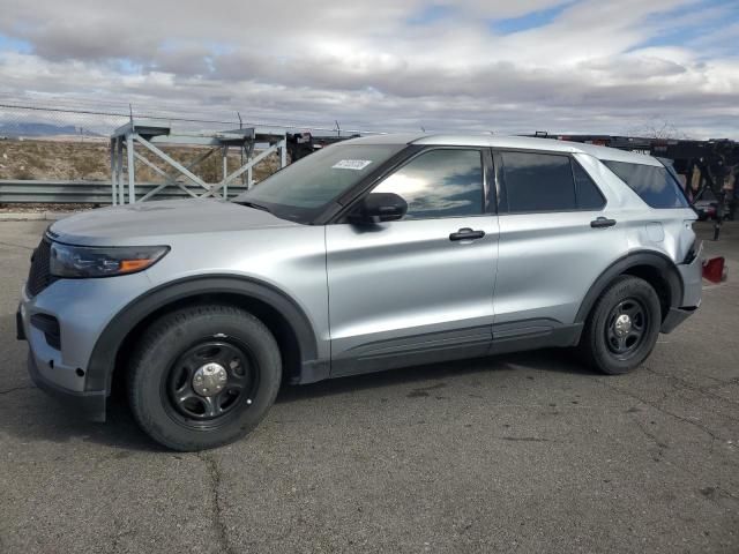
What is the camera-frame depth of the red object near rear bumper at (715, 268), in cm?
531.6
